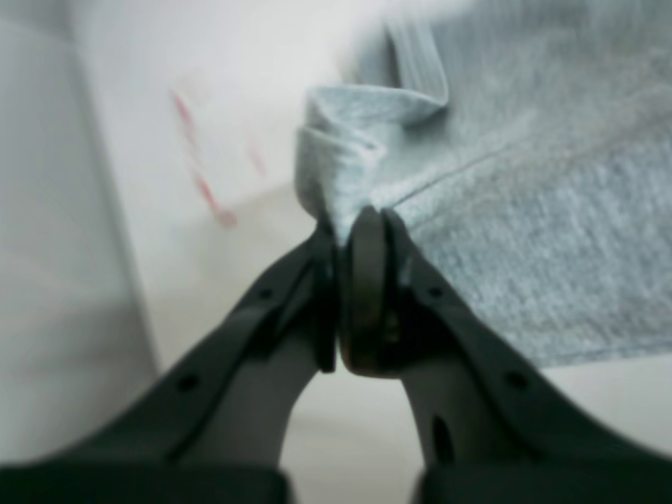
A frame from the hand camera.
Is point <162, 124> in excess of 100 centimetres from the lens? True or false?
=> False
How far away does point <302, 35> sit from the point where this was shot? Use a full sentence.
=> Point <302, 35> is at a depth of 34.4 centimetres.
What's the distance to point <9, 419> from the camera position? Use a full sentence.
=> The distance from the camera to point <9, 419> is 43.9 centimetres.
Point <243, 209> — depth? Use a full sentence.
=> The z-distance from the camera to point <243, 209> is 39.6 centimetres.
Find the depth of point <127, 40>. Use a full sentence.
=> Looking through the camera, point <127, 40> is about 50.2 centimetres away.
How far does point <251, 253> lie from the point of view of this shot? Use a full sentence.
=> Point <251, 253> has a depth from the camera of 39.1 centimetres.
